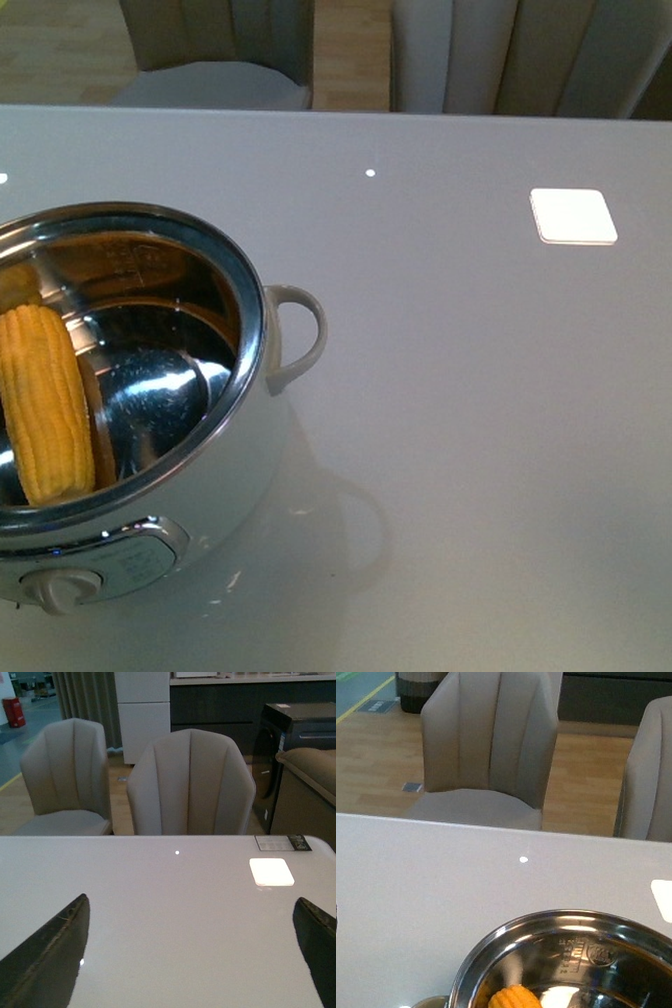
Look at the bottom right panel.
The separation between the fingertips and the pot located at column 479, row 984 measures 10.5 in.
